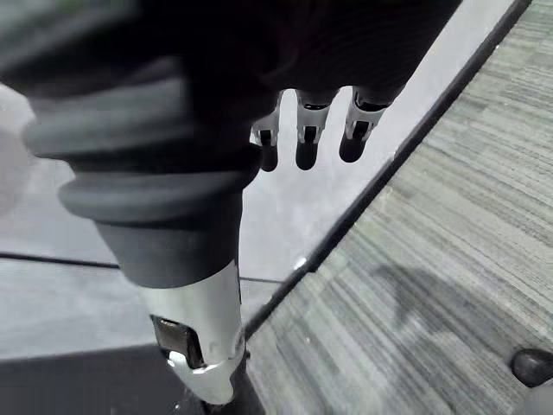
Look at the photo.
Query: how far past the spot at pixel <225, 333> is the spot at pixel <110, 277>, depth-wise
Answer in cm.
Result: About 32.5 cm
Query: Which of these two is further from the camera: the spot at pixel <483, 13>, the spot at pixel <69, 293>?
Result: The spot at pixel <483, 13>
